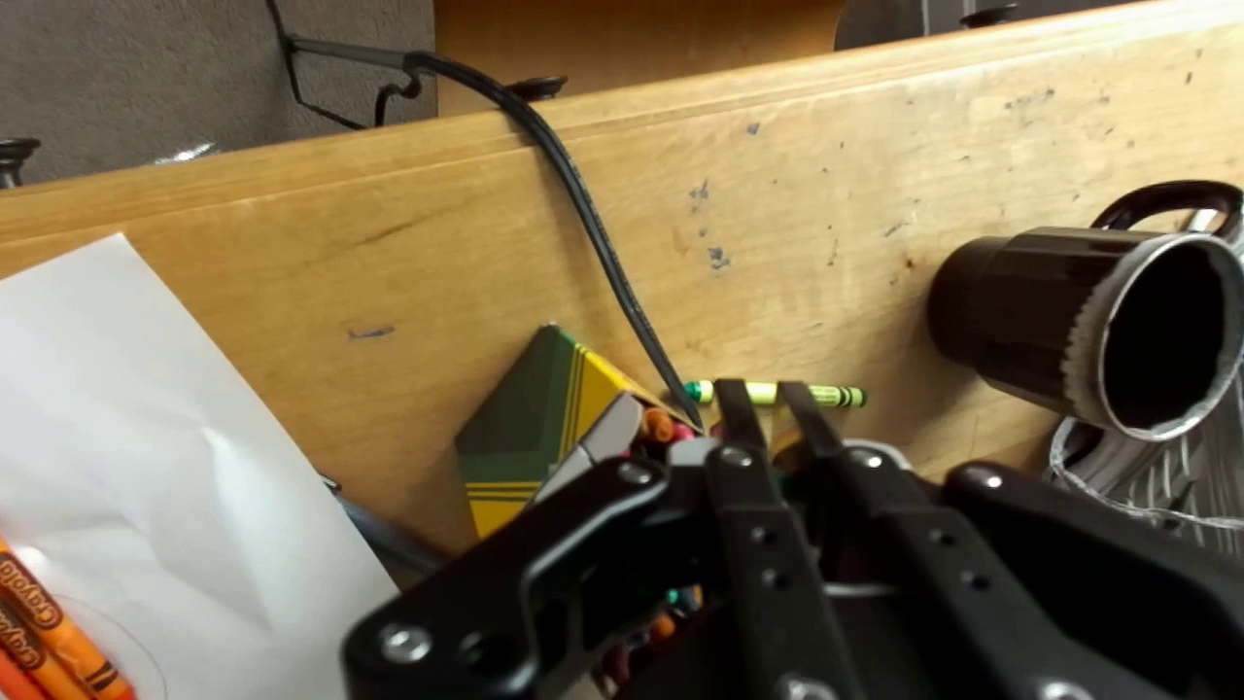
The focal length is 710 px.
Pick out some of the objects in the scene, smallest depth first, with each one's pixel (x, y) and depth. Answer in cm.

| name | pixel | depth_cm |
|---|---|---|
| white paper sheet | [144, 482] | 21.4 |
| orange crayon | [17, 640] | 21.4 |
| orange crayon | [41, 612] | 21.5 |
| dark brown mug | [1140, 335] | 28.7 |
| metal wire basket | [1191, 485] | 30.0 |

